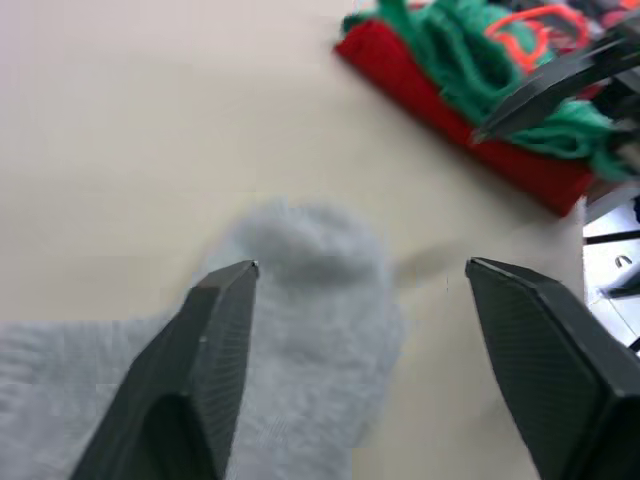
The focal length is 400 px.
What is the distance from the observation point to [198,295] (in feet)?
0.243

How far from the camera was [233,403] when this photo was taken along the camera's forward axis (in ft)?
0.242

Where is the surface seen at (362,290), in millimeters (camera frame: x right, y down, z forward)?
(19, 22, 165)

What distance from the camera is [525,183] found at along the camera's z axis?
0.271 metres

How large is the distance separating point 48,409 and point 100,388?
0.013 meters

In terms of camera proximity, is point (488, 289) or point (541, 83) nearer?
point (488, 289)

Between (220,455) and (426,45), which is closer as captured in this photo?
(220,455)

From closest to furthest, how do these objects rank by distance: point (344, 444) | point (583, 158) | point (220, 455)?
point (220, 455)
point (344, 444)
point (583, 158)

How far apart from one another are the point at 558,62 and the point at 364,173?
105mm

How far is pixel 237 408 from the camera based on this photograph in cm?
7.8

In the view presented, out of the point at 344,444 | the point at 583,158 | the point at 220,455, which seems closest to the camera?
the point at 220,455

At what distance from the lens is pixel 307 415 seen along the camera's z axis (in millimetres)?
131

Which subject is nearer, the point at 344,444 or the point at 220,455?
the point at 220,455

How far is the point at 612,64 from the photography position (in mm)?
174

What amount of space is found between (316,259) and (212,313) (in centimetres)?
9.6

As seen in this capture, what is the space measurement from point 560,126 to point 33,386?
0.294m

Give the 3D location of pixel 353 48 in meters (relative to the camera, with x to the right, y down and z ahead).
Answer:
(0.025, -0.136, 0.278)

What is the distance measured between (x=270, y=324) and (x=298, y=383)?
2.3 centimetres

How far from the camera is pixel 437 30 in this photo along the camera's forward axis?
0.865 feet

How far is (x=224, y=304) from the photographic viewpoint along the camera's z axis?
7.4 cm

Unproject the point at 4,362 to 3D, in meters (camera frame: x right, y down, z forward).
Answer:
(-0.090, 0.035, 0.110)

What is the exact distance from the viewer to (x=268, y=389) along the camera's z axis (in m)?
0.131
